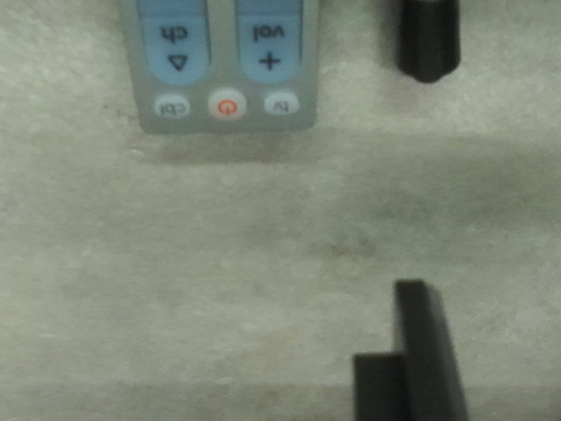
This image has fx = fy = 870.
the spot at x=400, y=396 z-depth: 12 cm
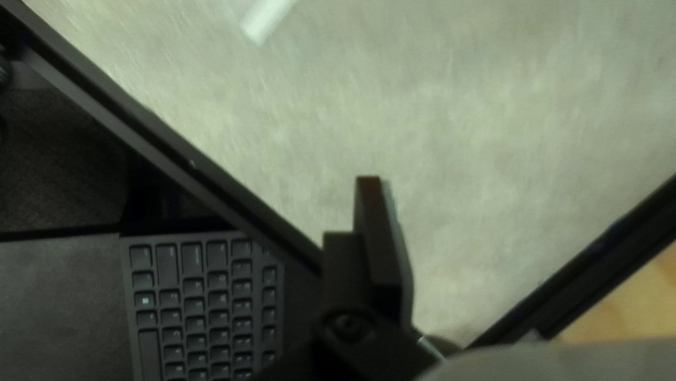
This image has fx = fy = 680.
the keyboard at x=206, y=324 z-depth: 56 cm
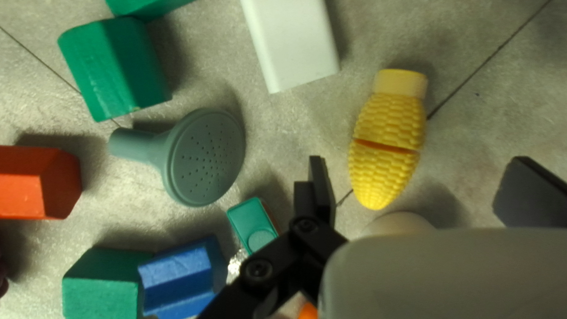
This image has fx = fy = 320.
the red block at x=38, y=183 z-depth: 15 cm
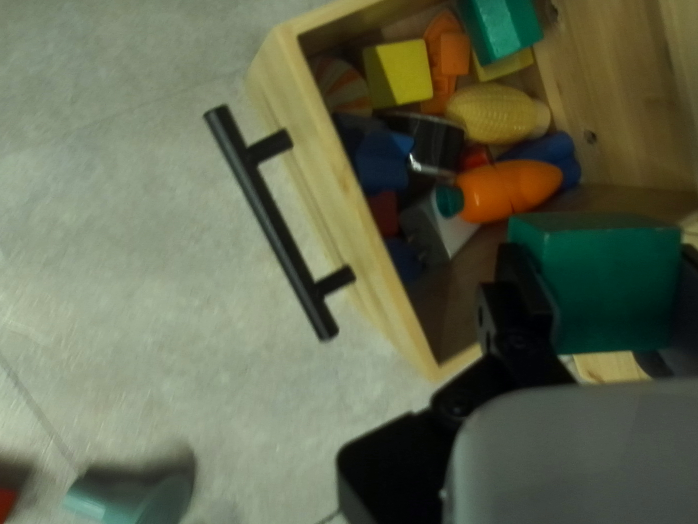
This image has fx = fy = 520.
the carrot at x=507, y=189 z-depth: 30 cm
